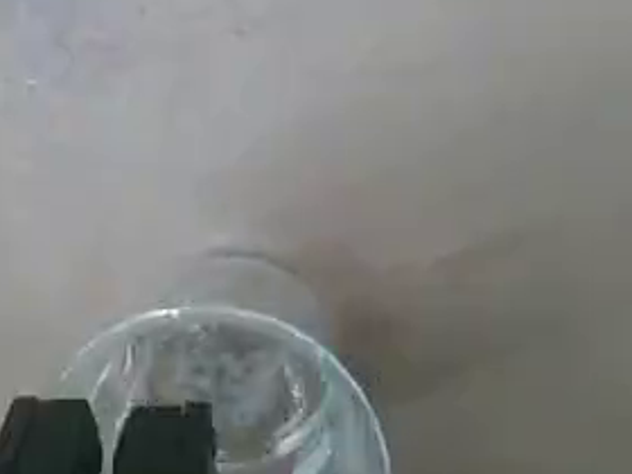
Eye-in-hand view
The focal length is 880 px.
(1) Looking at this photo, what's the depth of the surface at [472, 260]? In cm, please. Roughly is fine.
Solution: 29
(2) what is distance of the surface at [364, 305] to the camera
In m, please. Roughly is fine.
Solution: 0.29
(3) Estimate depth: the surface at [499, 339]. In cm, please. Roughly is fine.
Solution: 29
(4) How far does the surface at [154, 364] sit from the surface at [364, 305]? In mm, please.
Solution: 71
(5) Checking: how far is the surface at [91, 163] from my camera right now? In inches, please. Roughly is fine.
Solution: 11
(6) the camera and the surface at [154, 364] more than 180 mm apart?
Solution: yes
